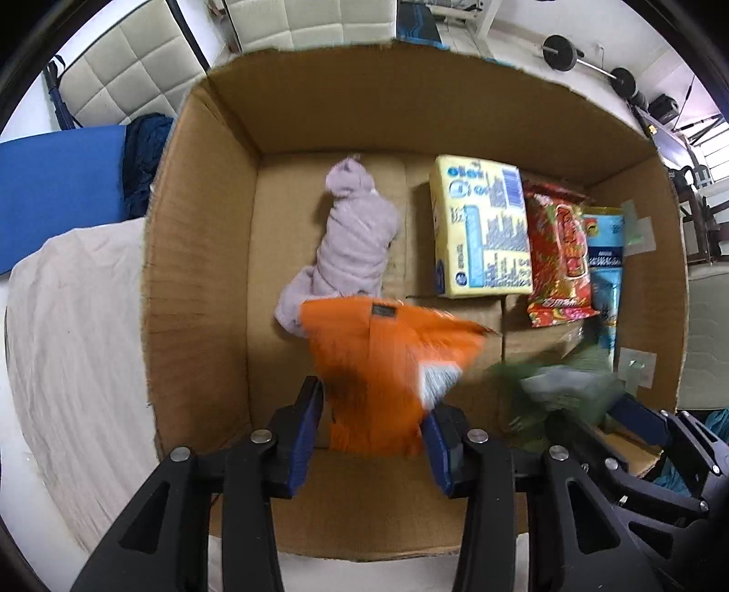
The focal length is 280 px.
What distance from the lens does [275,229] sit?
0.630 feet

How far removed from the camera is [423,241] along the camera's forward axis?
0.195 metres

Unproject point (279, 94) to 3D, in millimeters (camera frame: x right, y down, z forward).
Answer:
(-49, -121, 119)

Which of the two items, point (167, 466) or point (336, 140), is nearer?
point (167, 466)

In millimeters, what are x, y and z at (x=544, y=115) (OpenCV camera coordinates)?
(114, -122, 119)

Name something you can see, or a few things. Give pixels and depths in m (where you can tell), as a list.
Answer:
- yellow pack (479, 228): 0.151 m
- red packet (561, 255): 0.161 m
- blue mat (45, 182)
- open cardboard box (201, 273): 0.132 m
- orange snack bag (383, 364): 0.086 m
- pale cloth (68, 319)

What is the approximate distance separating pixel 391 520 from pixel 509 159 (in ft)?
0.862

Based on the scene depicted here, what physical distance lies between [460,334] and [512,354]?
0.130 metres

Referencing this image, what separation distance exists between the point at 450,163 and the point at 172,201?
157 mm

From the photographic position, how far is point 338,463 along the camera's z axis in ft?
0.557

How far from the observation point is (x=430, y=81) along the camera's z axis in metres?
0.111

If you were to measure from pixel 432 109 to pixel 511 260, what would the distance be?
0.106 meters

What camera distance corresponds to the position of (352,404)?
0.302 ft

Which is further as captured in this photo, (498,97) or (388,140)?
(388,140)

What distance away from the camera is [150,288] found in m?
0.093

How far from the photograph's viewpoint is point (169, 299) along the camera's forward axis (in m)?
0.107

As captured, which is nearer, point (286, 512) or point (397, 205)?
point (286, 512)

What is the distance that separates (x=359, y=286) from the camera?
0.154 meters
